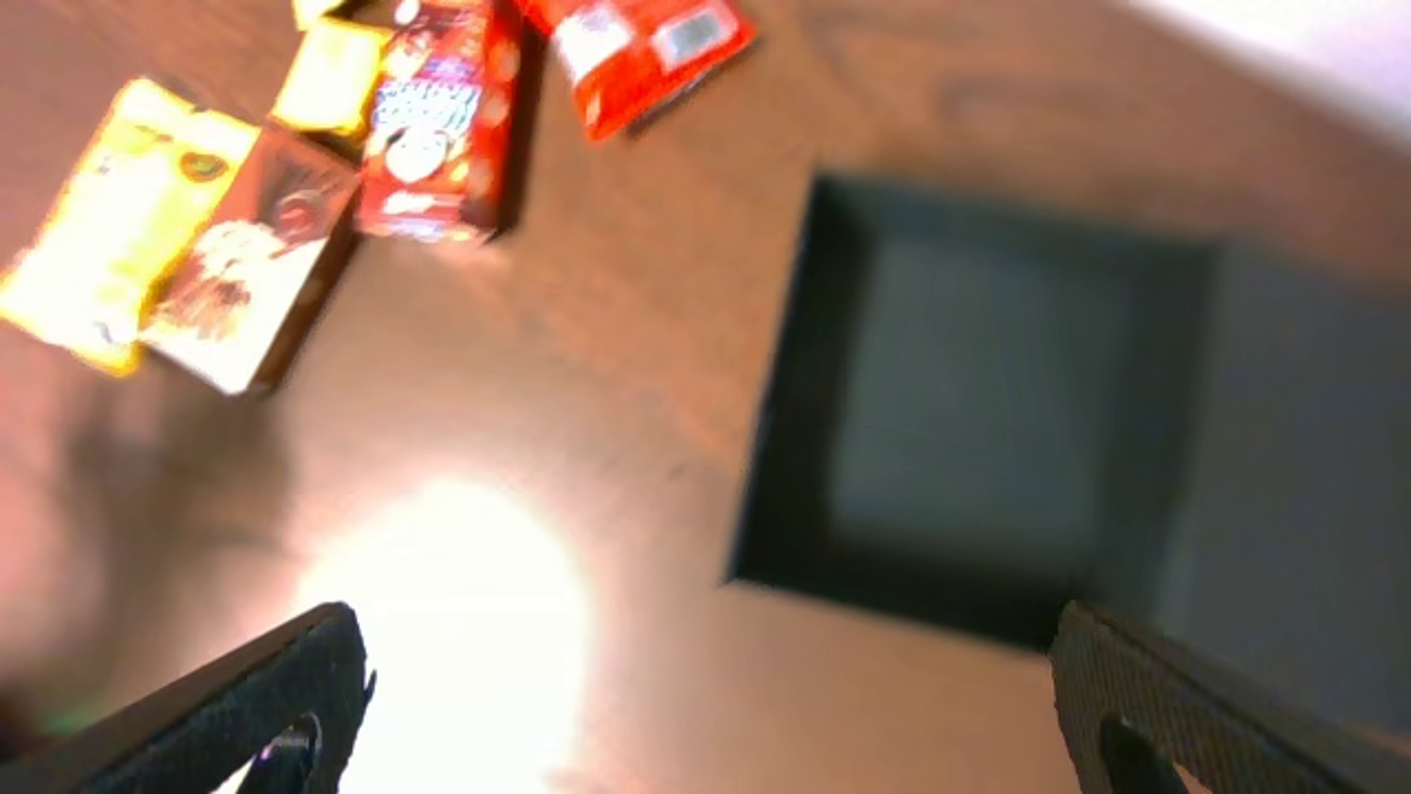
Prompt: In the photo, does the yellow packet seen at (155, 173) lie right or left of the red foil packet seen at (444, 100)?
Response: left

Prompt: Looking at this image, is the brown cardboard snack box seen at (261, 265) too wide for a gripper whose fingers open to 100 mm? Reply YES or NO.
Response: NO

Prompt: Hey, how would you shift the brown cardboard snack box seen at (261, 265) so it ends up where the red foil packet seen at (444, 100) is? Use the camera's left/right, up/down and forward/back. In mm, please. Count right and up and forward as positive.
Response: +113, +89, -17

